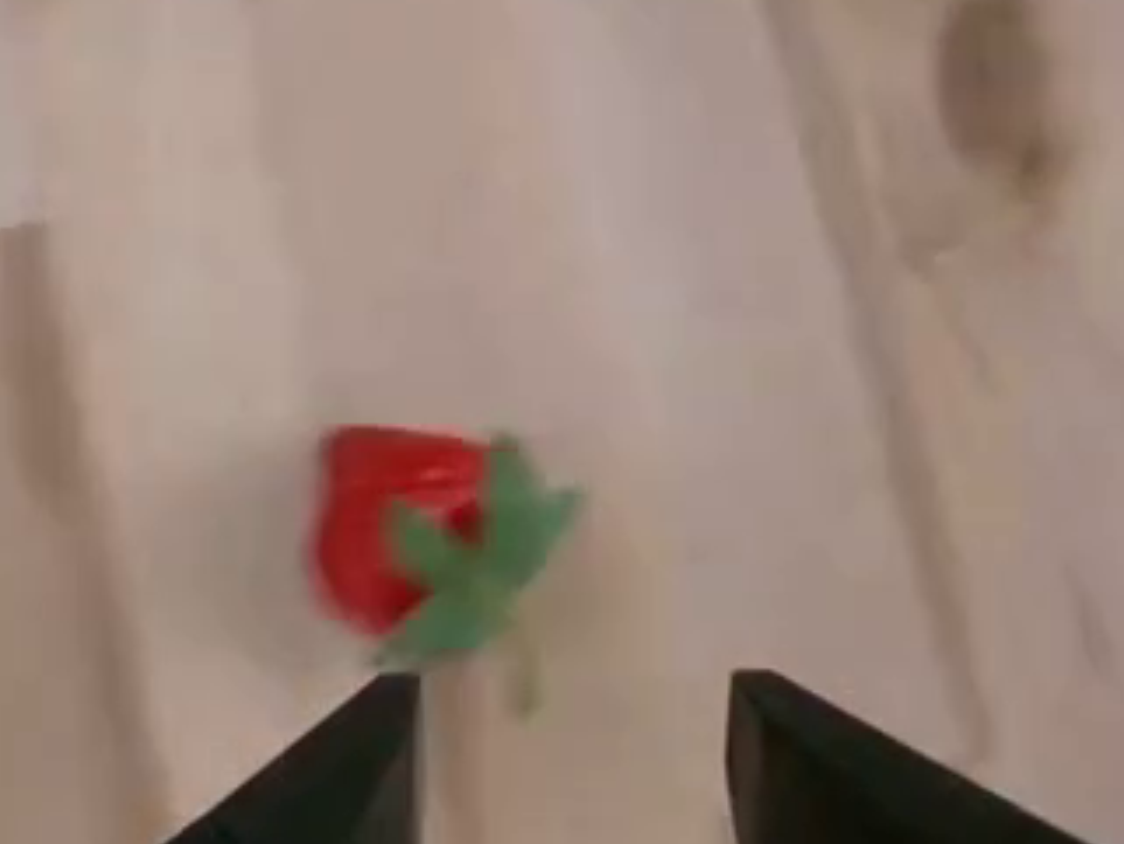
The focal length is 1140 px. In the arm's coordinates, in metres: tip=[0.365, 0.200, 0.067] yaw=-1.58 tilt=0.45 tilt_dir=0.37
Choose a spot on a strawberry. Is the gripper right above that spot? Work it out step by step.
Strawberry: pixel (407, 537)
Going straight down, the gripper lands at: (629, 665)
Error right in the image ≈ -0.027 m
Error up in the image ≈ 0.019 m
Image right, in the arm's axes = (cos(yaw), sin(yaw)) = (cos(-1.58), sin(-1.58)) = (-0.009, -1.000)
Image up, in the arm's axes = (-sin(yaw), cos(yaw)) = (1.000, -0.009)
Move = error right × image right + error up × image up = -0.027 × (-0.009, -1.000) + 0.019 × (1.000, -0.009) = (0.019, 0.027) m
Goal = tip + move = (0.365, 0.200) + (0.019, 0.027) = (0.384, 0.227) m
Length of the move = √(0.019² + 0.027²) = 0.033 m
Lined up (within 0.02 m)? 0.033 ≥ 0.02, so no
